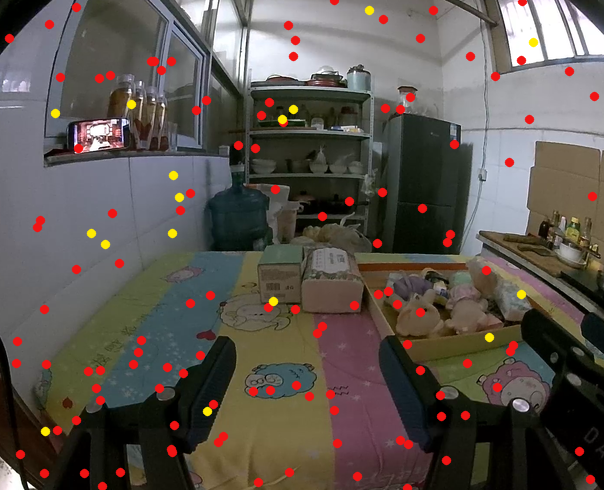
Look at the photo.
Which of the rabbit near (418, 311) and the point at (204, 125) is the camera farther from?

The point at (204, 125) is further away.

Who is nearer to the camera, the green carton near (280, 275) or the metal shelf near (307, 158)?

The green carton, by the look of it.

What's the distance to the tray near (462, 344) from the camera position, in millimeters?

Roughly 253 millimetres from the viewpoint.

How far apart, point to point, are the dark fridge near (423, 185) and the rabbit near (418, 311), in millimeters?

Roughly 1876 millimetres in a straight line.

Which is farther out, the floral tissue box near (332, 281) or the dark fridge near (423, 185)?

the dark fridge

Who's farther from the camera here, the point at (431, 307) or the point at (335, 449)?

The point at (431, 307), by depth.

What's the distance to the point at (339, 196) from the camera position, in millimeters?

About 2277 millimetres.

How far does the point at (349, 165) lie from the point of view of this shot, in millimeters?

2066 millimetres or so.

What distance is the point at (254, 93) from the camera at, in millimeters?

I'd say 1895 millimetres.

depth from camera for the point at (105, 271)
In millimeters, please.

Close to 397 millimetres.

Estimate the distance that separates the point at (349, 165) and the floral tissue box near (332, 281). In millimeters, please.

Somewhere around 1885 millimetres.

